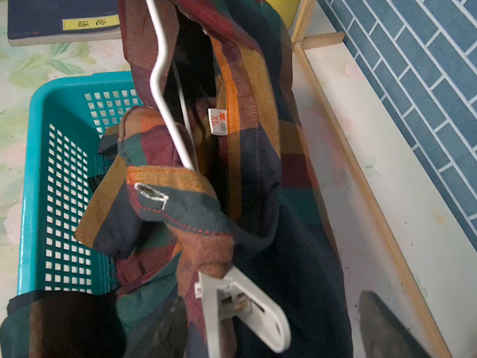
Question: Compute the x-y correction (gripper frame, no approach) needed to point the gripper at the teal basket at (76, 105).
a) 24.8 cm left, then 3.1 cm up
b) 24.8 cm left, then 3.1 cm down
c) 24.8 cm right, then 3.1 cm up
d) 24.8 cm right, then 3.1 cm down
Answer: b

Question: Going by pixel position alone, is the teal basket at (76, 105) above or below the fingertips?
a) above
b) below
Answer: a

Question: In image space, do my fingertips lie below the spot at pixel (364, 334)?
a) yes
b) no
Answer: b

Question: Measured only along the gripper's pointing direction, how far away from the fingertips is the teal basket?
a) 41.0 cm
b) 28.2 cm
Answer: b

